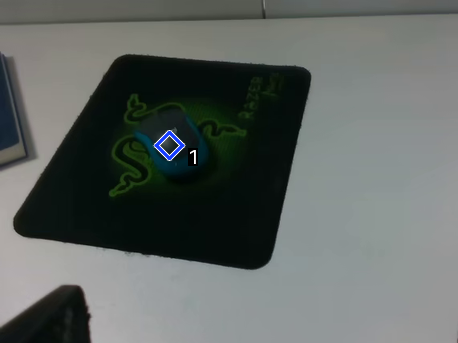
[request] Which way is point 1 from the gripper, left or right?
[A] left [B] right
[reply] A
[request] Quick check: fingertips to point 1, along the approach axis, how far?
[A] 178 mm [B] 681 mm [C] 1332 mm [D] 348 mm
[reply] D
